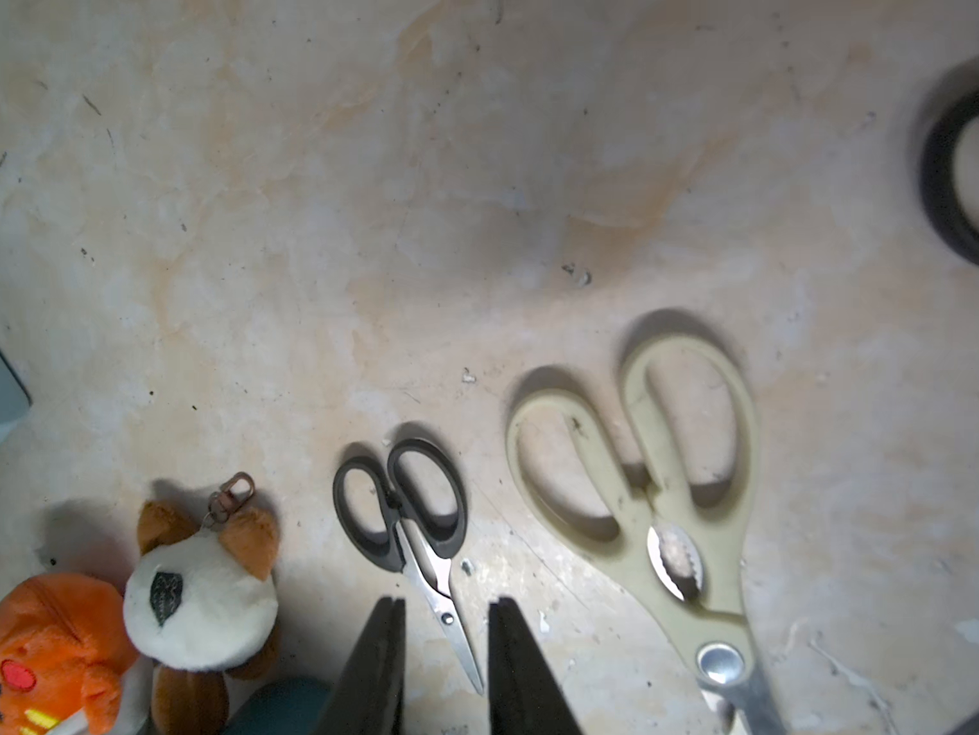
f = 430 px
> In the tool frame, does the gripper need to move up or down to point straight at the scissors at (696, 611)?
Move the gripper down.
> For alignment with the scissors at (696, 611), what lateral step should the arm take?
Around 9.7 centimeters right.
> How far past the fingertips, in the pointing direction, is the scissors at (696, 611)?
4.6 centimeters ahead.
